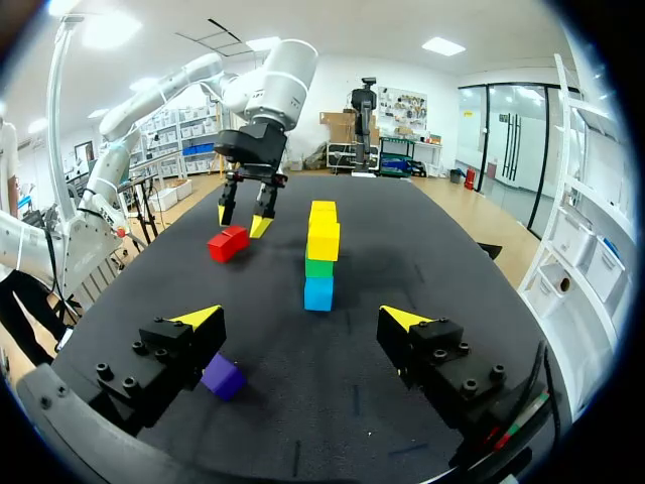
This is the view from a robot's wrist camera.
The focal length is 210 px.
Point (137,222) is how far from the camera?
2.25m

Point (410,283) is how far from the camera?
0.26m

Point (207,133) is how far from the camera?
3.84m

Point (328,71) is how far from the camera?
3.39m

Point (244,58) is how far from the camera?
3.24m

Point (173,204) is how far from the camera?
2.69m

